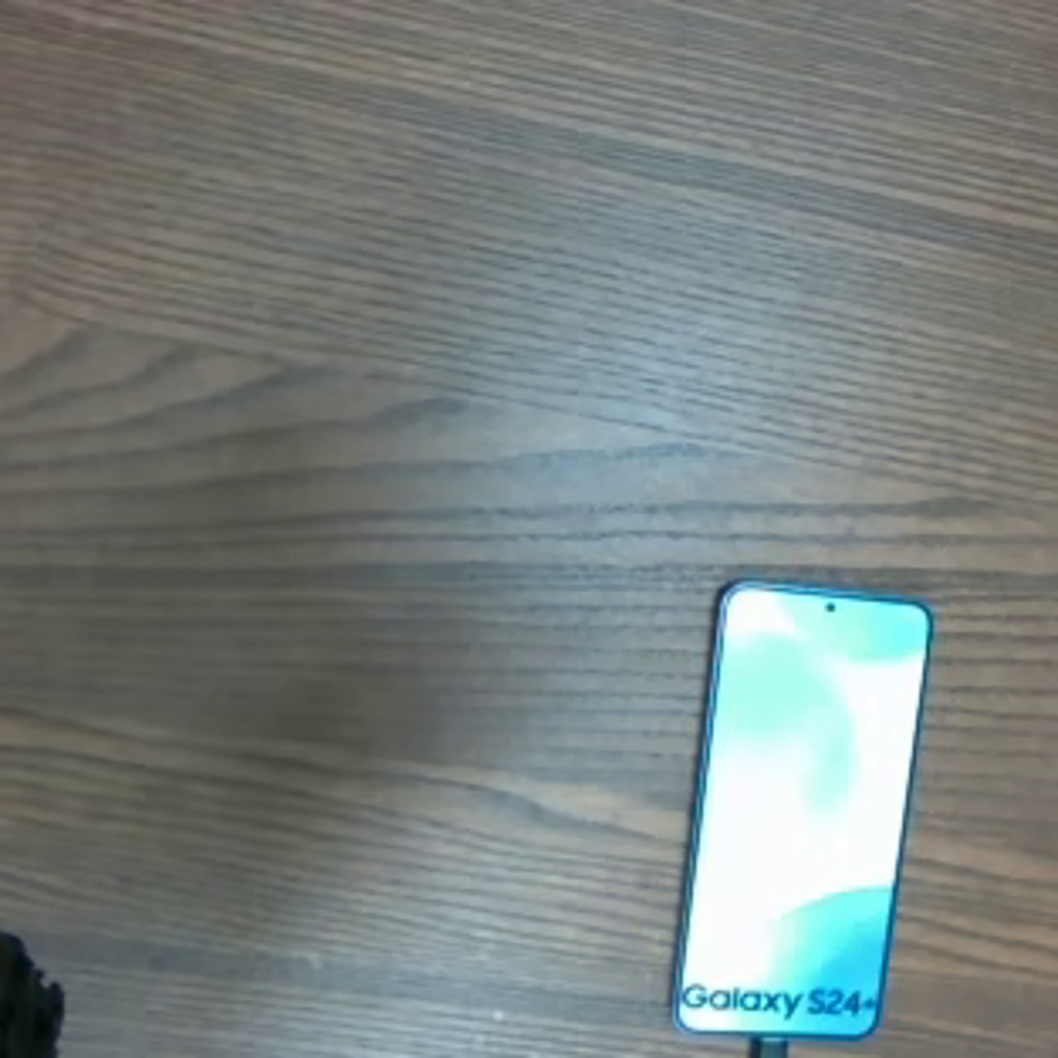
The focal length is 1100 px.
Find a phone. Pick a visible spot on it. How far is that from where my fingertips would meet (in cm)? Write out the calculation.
Where the fingertips would meet: pixel (569, 999), depth ≈ 9.5 cm
Phone: pixel (823, 654), depth ≈ 37.3 cm
Ahead = object depth − fingertip depth = 37.3 − 9.5 = 27.8 cm
Right of the fingertips ≈ 8.3 cm
Down from the fingertips ≈ -1.9 cm
Straight-line distance = √(ahead² + right² + down²) = √(27.8² + 8.3² + (-1.9)²) = 29.1 cm
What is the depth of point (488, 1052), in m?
0.38
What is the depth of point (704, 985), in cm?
38.1
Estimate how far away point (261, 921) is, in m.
0.36
